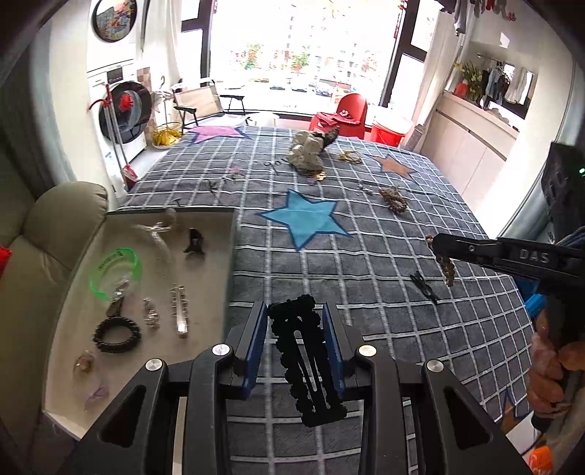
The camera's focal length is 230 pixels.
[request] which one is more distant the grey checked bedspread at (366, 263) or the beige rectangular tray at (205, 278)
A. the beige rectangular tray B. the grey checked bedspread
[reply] B.
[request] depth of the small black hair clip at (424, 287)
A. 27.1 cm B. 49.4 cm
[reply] A.
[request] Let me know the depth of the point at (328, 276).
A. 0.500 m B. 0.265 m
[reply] B.
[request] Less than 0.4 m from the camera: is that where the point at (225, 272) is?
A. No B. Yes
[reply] B.
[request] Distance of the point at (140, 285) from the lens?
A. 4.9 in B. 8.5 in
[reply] B.
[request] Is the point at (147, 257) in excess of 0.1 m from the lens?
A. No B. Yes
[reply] B.
